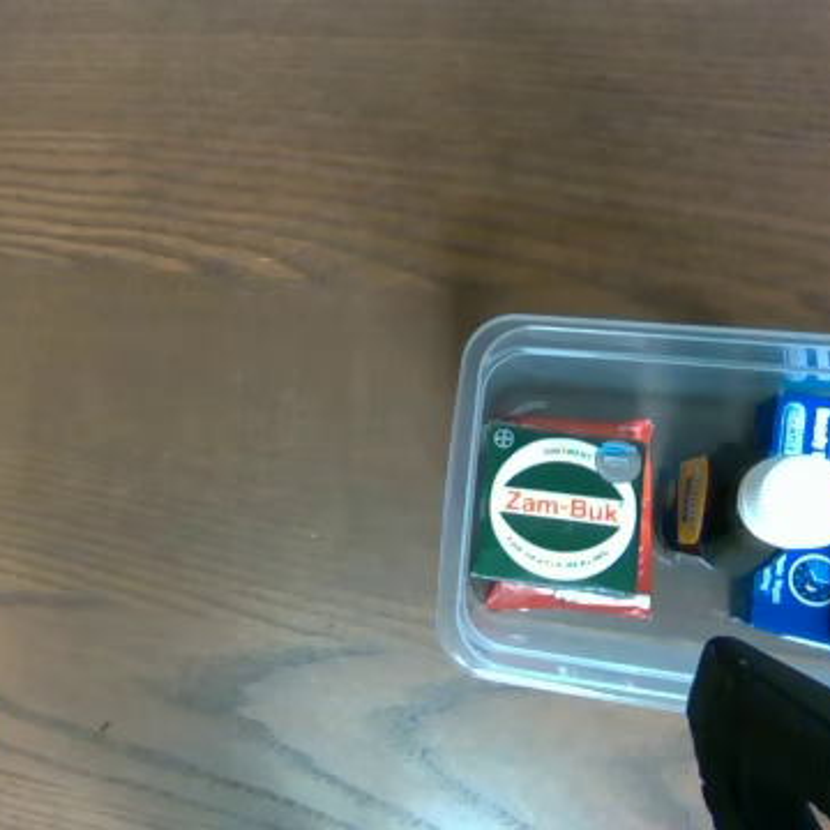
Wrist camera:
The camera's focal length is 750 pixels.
(1) Identify the one nearer the gripper fingertips: the container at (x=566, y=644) or the white cap.
[1] the white cap [2] the container
Solution: 1
